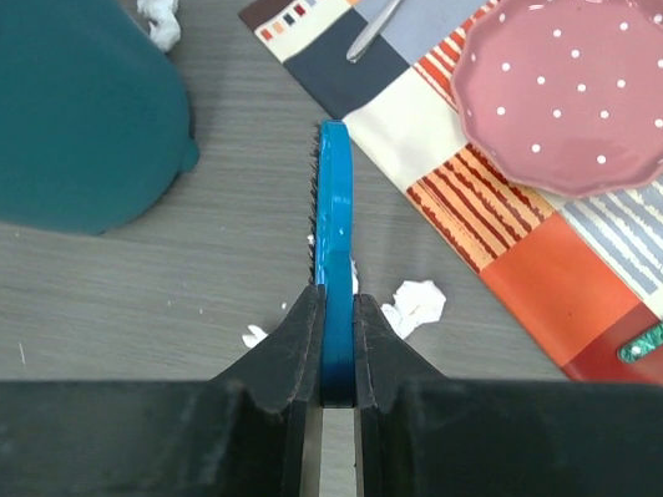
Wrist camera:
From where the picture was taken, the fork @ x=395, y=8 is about 45.4cm away.
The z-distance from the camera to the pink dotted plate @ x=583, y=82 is 38.8cm.
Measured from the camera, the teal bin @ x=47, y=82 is 28.3cm away.
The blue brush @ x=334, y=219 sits 15.3cm from the camera.
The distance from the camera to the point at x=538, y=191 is 38.7cm.
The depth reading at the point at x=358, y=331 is 10.8cm.
